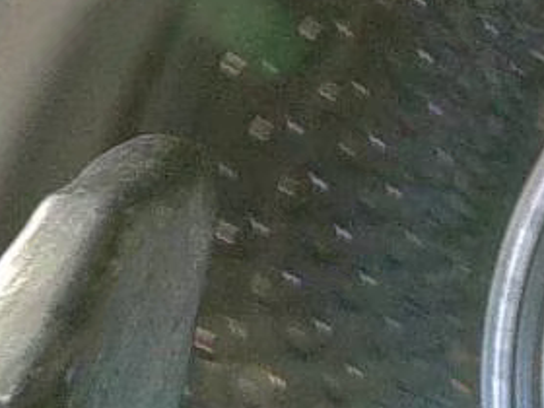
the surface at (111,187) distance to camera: 7.7 cm.
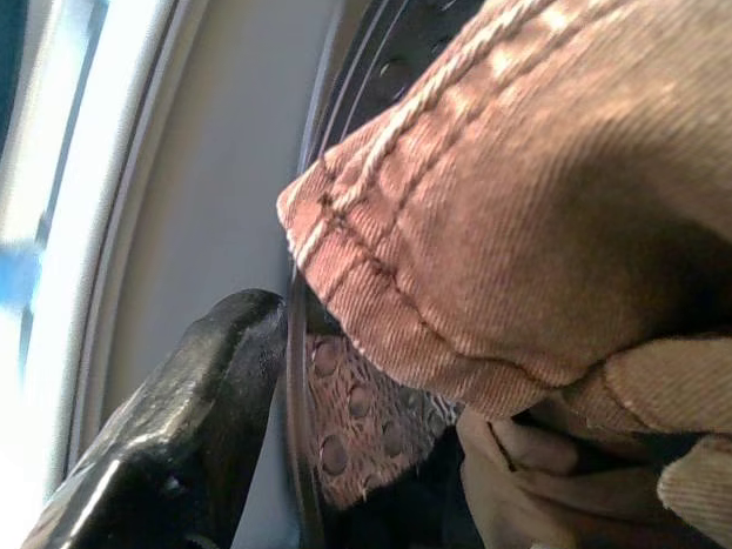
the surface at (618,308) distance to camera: 6.6 cm.
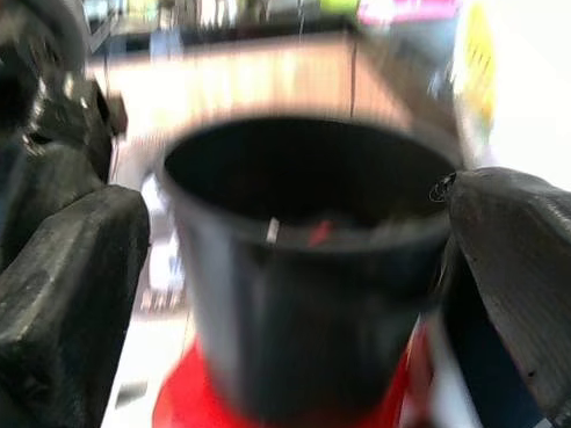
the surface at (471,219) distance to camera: 9.6 cm.
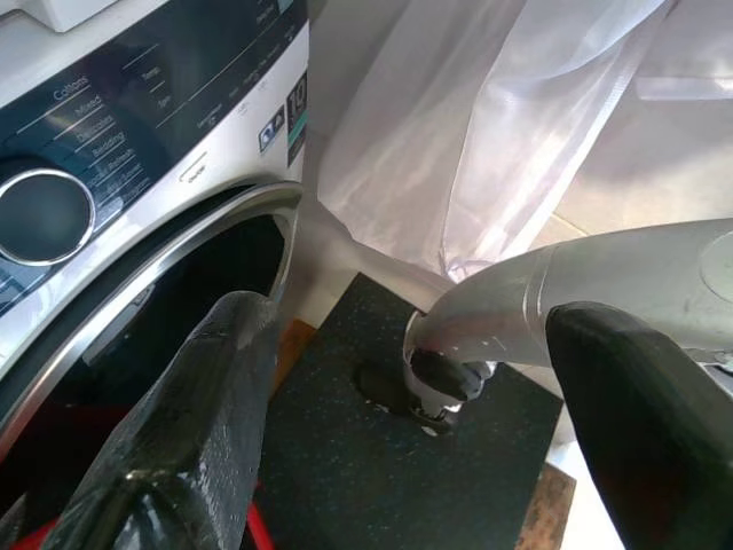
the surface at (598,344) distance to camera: 8.1 cm.
